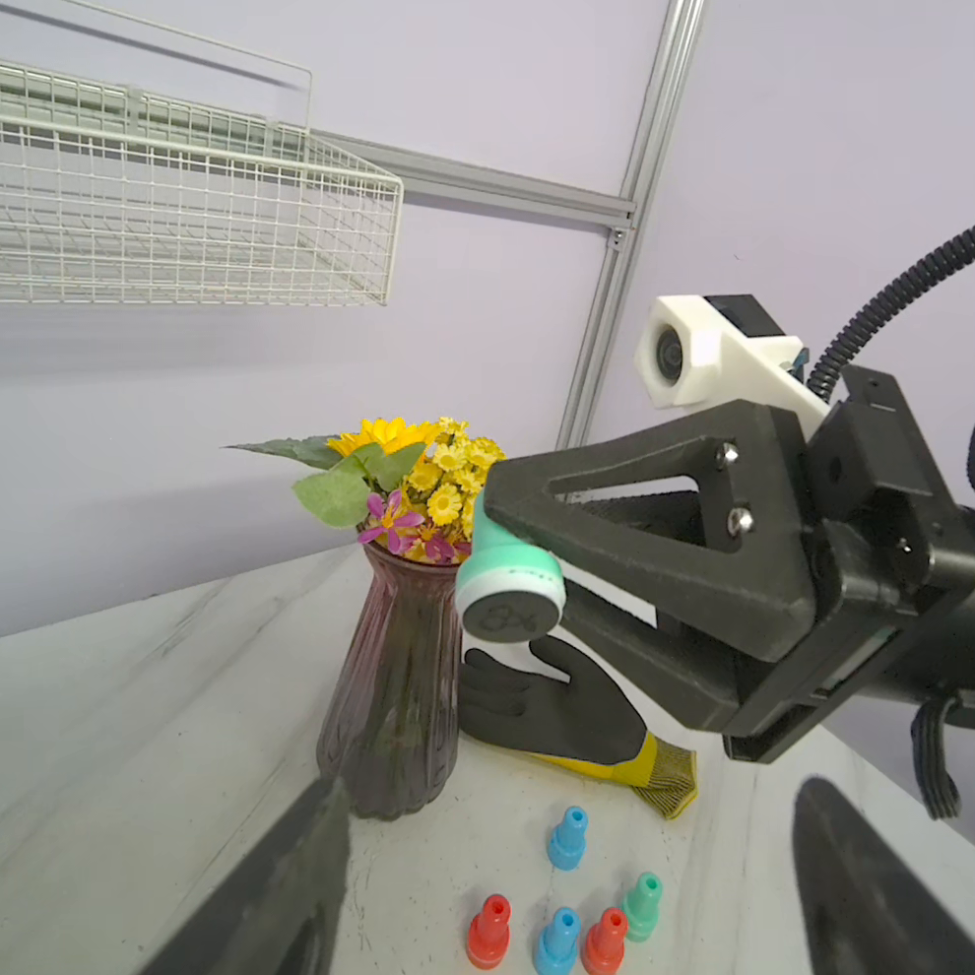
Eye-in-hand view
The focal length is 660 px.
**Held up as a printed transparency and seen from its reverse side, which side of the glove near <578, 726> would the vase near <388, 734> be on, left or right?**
right

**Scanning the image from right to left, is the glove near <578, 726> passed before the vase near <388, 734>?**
yes

